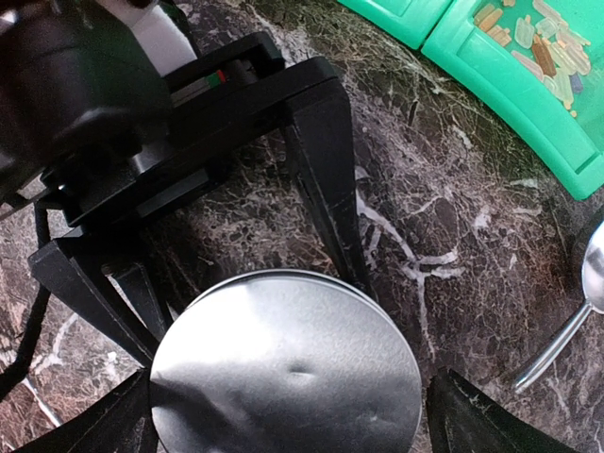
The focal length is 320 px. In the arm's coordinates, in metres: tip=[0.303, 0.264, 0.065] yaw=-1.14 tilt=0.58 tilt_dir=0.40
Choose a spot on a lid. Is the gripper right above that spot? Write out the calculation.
Lid: at (284, 360)
Spot straight below the gripper: (294, 391)
Offset right in the picture ≈ -0.002 m
Offset up in the picture ≈ 0.014 m
Picture right, in the arm's axes = (cos(yaw), sin(yaw)) = (cos(-1.14), sin(-1.14)) = (0.418, -0.909)
Picture up, in the arm's axes = (-sin(yaw), cos(yaw)) = (0.909, 0.418)
Move = offset right * picture right + offset up * picture up = -0.002 * (0.418, -0.909) + 0.014 * (0.909, 0.418) = (0.012, 0.008) m
Target = tip + move = (0.303, 0.264) + (0.012, 0.008) = (0.315, 0.272) m
Distance to move = sqrt(0.012^2 + 0.008^2) = 0.014 m
Lined up (within 0.02 m)? 0.014 < 0.02, so yes
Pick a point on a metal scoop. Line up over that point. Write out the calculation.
Metal scoop: at (542, 362)
Spot straight below the gripper: (294, 391)
Offset right in the picture ≈ 0.133 m
Offset up in the picture ≈ -0.017 m, after correcting for the viewing angle (in raw pixels, the point is above the landing spot)
Picture right, in the arm's axes = (cos(yaw), sin(yaw)) = (cos(-1.14), sin(-1.14)) = (0.418, -0.909)
Picture up, in the arm's axes = (-sin(yaw), cos(yaw)) = (0.909, 0.418)
Move = offset right * picture right + offset up * picture up = 0.133 * (0.418, -0.909) + (-0.017) * (0.909, 0.418) = (0.040, -0.128) m
Target = tip + move = (0.303, 0.264) + (0.040, -0.128) = (0.343, 0.136) m
Distance to move = sqrt(0.040^2 + (-0.128)^2) = 0.134 m
Lined up already (within 0.02 m)? 0.134 >= 0.02, so no
